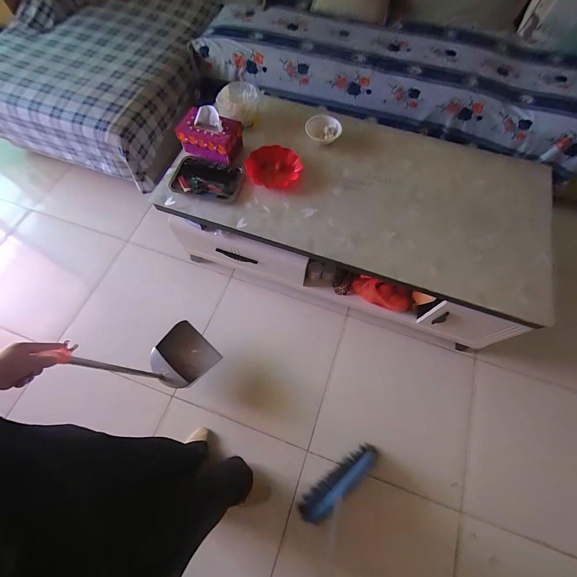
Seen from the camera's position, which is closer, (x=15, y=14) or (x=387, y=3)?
(x=15, y=14)

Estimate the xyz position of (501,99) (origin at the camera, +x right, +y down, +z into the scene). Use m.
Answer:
(1.043, -0.925, 1.414)

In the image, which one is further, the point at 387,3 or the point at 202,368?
the point at 387,3

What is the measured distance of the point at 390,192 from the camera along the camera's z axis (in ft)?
3.414

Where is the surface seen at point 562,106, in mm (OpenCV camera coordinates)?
(1286, -855, 1357)

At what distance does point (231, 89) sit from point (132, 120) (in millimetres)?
427

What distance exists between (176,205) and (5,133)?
1107mm

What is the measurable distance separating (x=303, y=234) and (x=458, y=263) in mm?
552

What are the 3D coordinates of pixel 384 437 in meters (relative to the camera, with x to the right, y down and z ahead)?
(0.428, 0.661, 1.285)

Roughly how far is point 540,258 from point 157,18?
1.939 m

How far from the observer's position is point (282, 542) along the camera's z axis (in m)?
1.067

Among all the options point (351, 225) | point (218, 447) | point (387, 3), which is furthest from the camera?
point (387, 3)

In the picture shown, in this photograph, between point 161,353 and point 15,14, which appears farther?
point 15,14

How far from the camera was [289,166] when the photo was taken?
1.102 meters

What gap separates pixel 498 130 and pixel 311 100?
973mm

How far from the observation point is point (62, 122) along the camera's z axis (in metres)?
1.215

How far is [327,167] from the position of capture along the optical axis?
1.203 meters

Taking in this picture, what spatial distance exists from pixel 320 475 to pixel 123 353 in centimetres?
104.6

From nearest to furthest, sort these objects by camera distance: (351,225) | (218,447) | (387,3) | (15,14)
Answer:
(351,225), (218,447), (15,14), (387,3)

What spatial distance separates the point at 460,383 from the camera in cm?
135.6

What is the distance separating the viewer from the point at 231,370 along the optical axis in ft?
4.340

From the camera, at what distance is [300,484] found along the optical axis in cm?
112.2

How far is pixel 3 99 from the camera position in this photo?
122.8cm
